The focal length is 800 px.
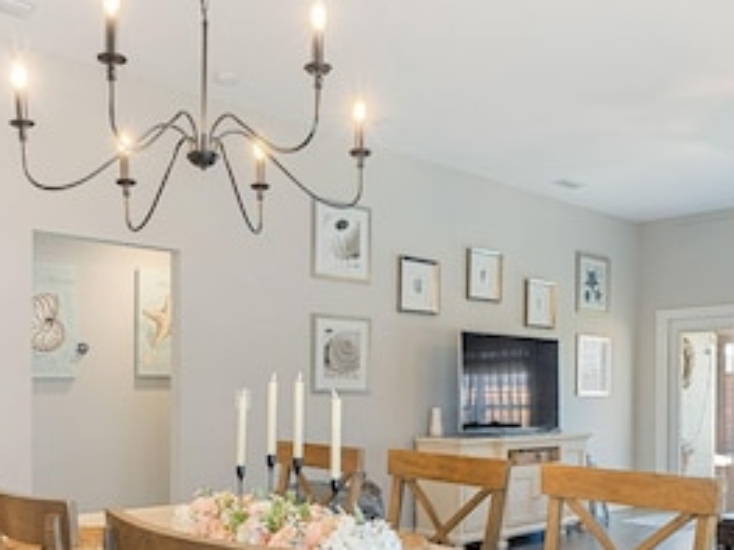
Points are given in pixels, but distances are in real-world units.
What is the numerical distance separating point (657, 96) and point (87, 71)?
121 inches

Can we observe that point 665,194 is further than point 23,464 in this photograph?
Yes

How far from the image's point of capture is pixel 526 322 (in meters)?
6.89

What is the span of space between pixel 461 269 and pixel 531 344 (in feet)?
2.83

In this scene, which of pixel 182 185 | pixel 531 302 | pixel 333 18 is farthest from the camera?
pixel 531 302

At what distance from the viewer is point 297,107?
504 centimetres

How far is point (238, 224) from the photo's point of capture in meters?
4.89

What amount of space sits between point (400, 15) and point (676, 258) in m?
5.21

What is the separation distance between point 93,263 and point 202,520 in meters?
3.73

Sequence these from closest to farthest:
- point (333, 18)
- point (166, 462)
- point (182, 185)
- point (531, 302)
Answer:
1. point (333, 18)
2. point (182, 185)
3. point (166, 462)
4. point (531, 302)

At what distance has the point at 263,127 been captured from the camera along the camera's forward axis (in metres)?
5.13

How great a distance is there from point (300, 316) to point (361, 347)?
581 millimetres

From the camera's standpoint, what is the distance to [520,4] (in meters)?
3.67

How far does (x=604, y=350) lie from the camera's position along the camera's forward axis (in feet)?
25.5

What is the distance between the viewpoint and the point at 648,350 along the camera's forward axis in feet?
26.6

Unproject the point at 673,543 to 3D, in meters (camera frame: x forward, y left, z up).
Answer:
(5.61, -2.17, -1.92)

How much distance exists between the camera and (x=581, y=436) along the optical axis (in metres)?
6.53

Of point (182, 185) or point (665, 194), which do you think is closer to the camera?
point (182, 185)

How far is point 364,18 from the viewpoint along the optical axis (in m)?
3.80

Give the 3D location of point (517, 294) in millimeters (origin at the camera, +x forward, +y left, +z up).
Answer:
(6860, -1244, -202)

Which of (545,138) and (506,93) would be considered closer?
(506,93)

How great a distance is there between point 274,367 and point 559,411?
311cm

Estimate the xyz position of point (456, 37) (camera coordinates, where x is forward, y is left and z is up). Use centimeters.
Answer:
(403, -41, 108)
